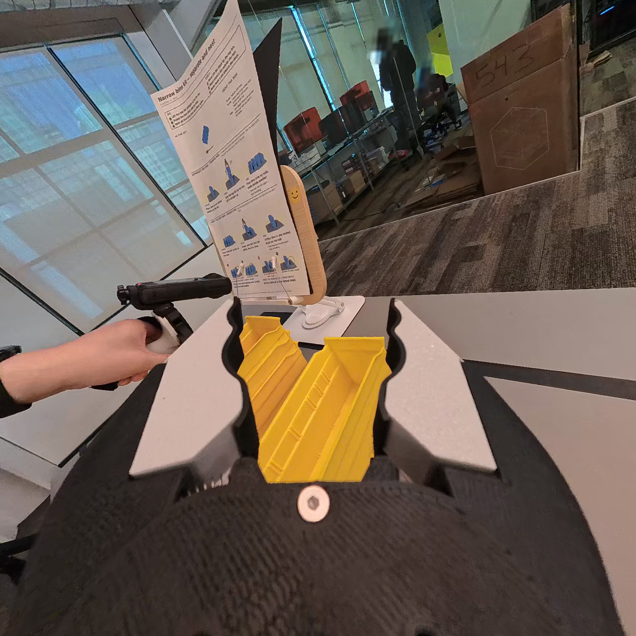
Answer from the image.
the spot at (96, 220) camera depth (meters): 2.58
the spot at (108, 182) camera depth (meters): 2.64
the spot at (615, 514) camera depth (meters): 0.22
